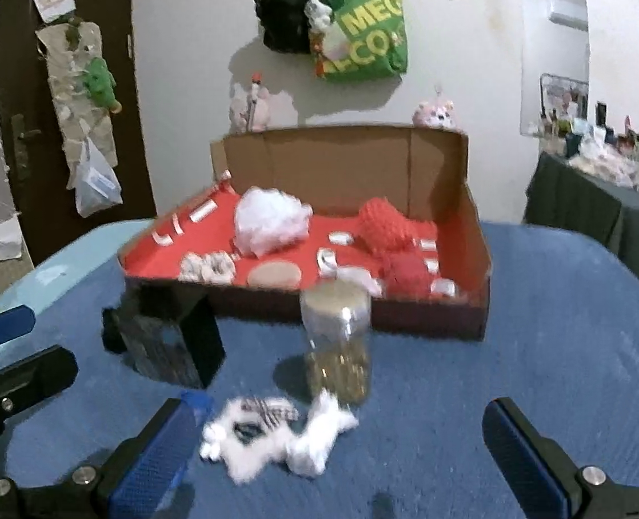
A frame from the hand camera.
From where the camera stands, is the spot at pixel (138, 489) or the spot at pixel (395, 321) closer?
The spot at pixel (138, 489) is closer to the camera.

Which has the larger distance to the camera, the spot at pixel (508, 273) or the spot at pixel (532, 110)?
That's the spot at pixel (532, 110).

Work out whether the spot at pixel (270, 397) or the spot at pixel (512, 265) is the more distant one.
The spot at pixel (512, 265) is further away.

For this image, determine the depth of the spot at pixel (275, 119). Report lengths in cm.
139.9 centimeters.

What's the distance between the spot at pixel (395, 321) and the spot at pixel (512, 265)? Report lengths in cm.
Approximately 20.3 centimeters.

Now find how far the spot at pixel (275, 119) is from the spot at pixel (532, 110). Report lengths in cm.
Straight line: 104.1 centimeters.

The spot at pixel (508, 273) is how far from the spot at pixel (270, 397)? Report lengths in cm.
The distance is about 29.2 centimeters.

